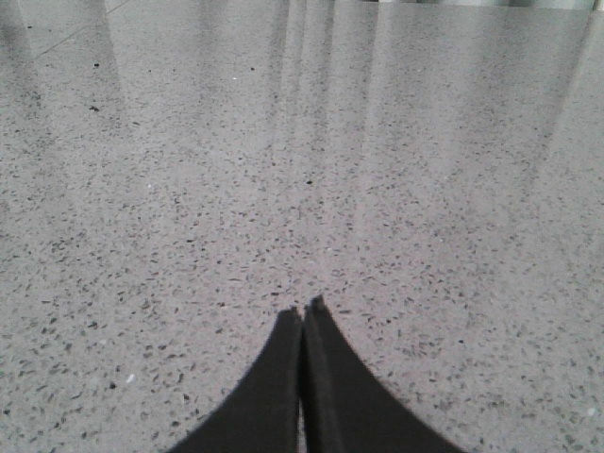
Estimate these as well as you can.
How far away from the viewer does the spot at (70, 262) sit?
19.5 cm
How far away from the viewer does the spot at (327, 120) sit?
31.1 cm
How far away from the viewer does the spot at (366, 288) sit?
18.7 cm
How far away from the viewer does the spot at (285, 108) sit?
32.5 cm
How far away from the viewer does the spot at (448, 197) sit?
24.0 cm
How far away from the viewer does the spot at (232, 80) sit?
36.5 cm
